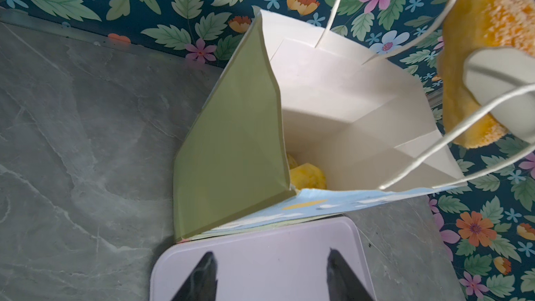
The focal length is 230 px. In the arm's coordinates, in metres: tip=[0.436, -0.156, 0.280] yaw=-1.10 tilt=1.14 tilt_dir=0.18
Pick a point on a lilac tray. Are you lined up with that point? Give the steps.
Lilac tray: pixel (272, 297)
Where the gripper would land, going straight down: (155, 287)
Gap right in the picture: about 0.163 m
Gap up in the picture: about -0.010 m
Picture right, in the arm's axes = (cos(yaw), sin(yaw)) = (cos(-1.10), sin(-1.10)) = (0.454, -0.891)
Picture up, in the arm's axes = (-sin(yaw), cos(yaw)) = (0.891, 0.454)
Move = gap right * picture right + gap up * picture up = 0.163 * (0.454, -0.891) + (-0.010) * (0.891, 0.454) = (0.065, -0.150) m
Target = tip + move = (0.436, -0.156) + (0.065, -0.150) = (0.501, -0.306) m
Length of the move = sqrt(0.065^2 + (-0.150)^2) = 0.163 m
Lined up (within 0.02 m)? 0.163 >= 0.02, so no
